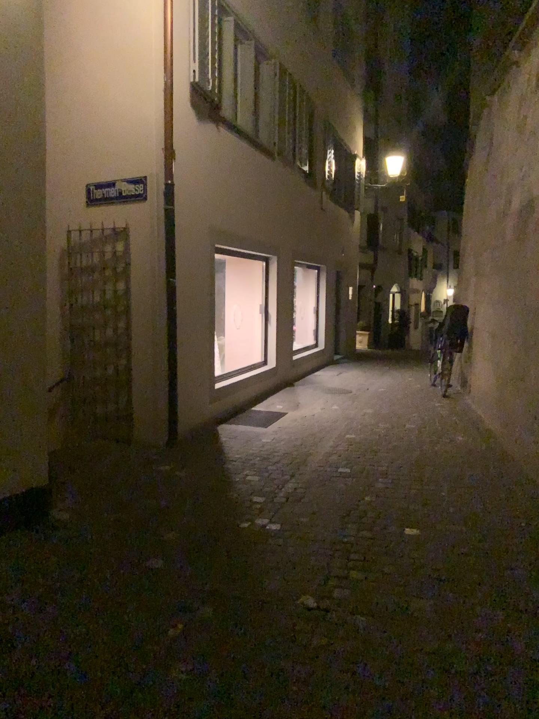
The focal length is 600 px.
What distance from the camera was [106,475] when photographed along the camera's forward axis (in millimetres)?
4629

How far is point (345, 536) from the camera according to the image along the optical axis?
3.76m

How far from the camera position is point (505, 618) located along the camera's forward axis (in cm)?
283

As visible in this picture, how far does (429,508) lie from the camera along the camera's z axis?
4.14m

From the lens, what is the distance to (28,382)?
151 inches

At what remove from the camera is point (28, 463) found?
12.8ft

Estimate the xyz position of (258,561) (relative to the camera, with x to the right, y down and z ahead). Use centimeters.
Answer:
(-6, 121, 345)

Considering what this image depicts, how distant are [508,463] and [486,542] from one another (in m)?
1.54

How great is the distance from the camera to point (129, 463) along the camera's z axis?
192 inches

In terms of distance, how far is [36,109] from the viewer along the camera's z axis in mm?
3686

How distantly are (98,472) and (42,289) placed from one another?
153 cm

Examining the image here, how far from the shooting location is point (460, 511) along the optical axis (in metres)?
4.07

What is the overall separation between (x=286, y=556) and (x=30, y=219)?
101 inches

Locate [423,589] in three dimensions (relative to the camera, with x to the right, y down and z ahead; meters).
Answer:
(0.80, 1.23, 3.09)

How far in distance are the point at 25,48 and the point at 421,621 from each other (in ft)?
12.6

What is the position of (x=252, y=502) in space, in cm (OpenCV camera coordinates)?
(-11, 110, 435)
